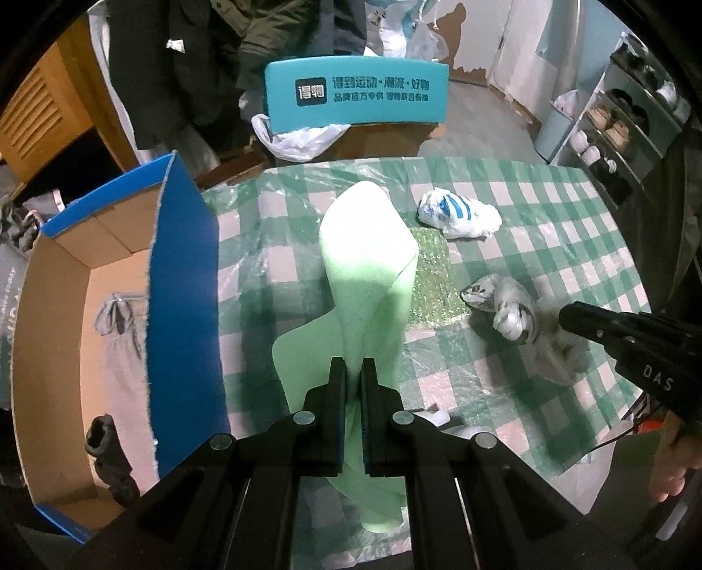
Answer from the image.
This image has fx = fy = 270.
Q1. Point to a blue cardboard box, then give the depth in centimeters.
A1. (184, 263), 17.0 centimeters

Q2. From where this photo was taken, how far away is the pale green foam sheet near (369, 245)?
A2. 11.8 centimeters

